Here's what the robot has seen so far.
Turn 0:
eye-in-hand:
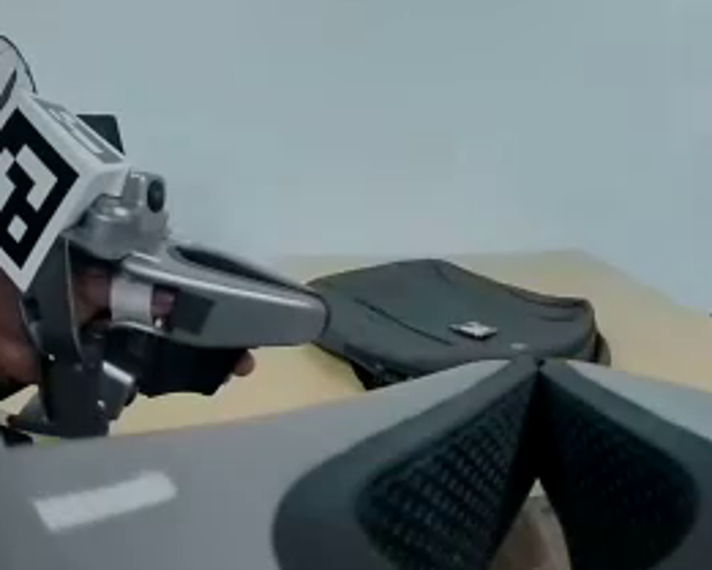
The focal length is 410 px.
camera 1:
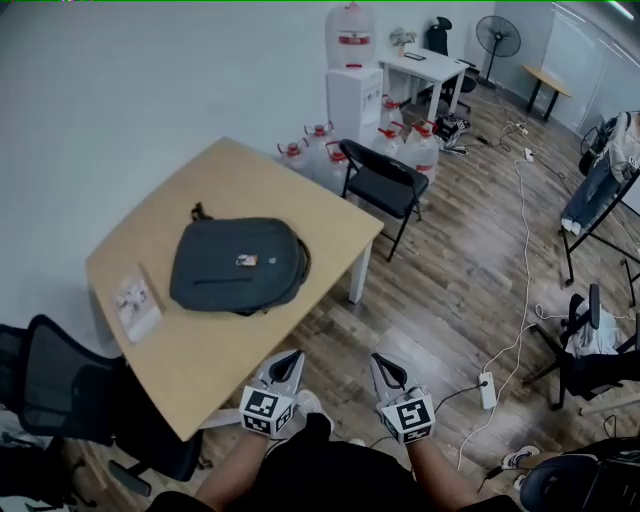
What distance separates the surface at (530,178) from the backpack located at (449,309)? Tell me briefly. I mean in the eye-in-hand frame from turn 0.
~75 cm
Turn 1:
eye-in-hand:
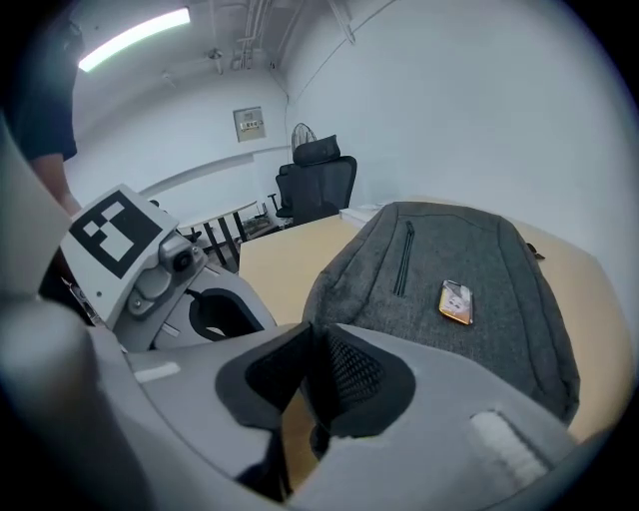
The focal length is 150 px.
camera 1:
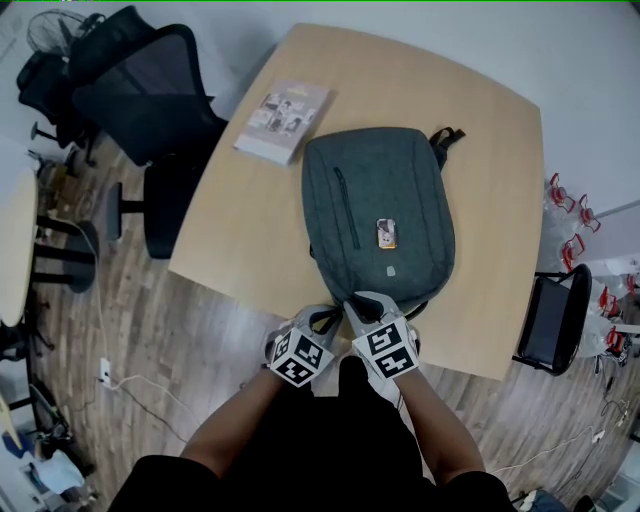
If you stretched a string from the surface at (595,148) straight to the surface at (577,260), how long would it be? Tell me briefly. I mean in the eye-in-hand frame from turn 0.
~40 cm
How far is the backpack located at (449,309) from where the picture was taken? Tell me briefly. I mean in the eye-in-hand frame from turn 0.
Maybe 66 cm.
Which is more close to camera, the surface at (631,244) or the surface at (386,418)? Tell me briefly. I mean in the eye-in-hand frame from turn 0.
Going with the surface at (386,418).
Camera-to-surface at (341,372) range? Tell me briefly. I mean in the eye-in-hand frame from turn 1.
About 8 cm.
